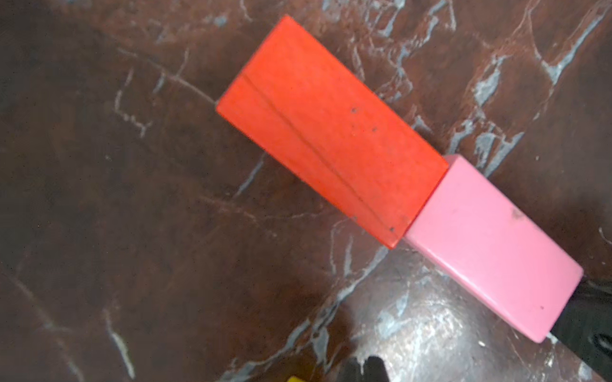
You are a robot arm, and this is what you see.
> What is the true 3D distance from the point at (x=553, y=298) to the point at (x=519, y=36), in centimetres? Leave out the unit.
8.5
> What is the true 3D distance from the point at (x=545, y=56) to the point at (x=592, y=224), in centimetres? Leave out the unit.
6.4
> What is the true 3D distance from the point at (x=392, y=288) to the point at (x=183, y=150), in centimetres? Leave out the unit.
7.6
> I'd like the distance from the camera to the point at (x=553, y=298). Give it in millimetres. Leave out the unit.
92
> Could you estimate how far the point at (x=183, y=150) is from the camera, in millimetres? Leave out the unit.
100
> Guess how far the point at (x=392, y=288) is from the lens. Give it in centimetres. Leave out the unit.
10.5
